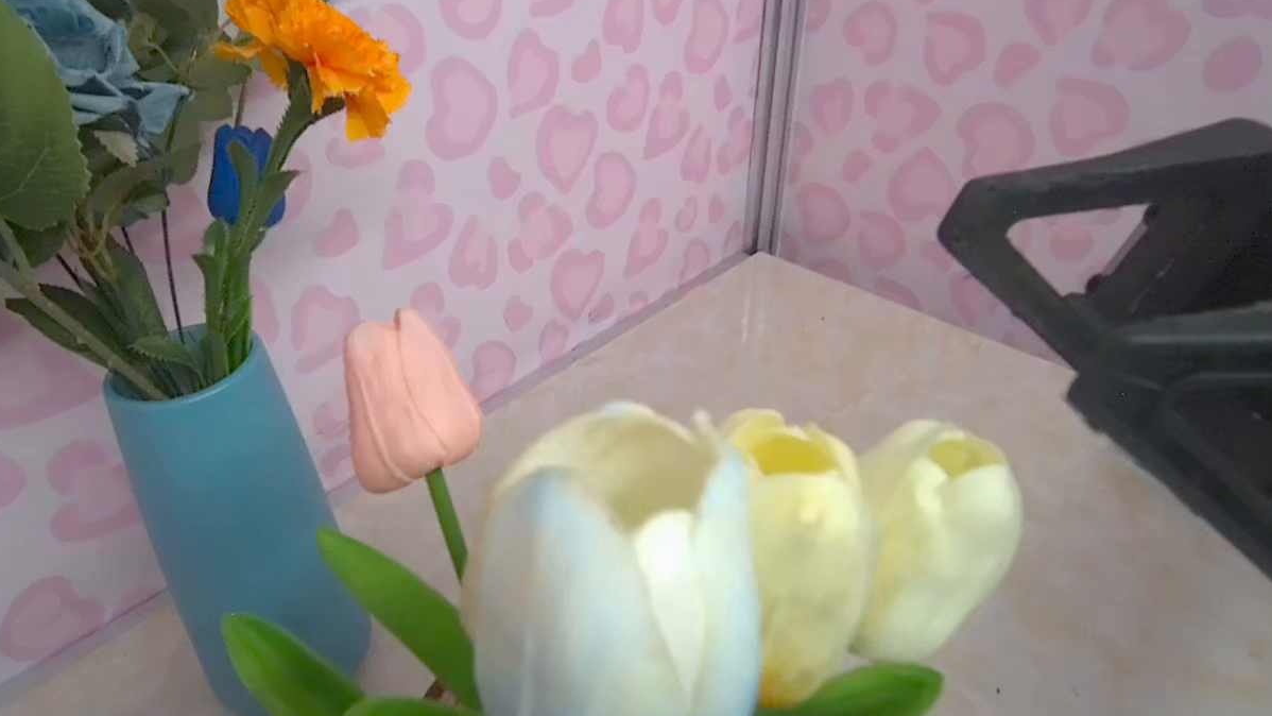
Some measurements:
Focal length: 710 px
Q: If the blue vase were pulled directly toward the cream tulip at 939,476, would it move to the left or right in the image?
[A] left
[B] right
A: B
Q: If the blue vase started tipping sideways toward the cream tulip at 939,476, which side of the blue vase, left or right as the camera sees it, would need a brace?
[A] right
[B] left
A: A
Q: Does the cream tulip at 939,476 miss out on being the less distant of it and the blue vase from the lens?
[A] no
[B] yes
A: A
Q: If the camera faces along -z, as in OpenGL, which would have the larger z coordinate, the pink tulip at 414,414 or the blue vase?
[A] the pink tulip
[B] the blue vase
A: A
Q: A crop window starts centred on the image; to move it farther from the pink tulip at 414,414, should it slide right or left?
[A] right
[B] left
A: A
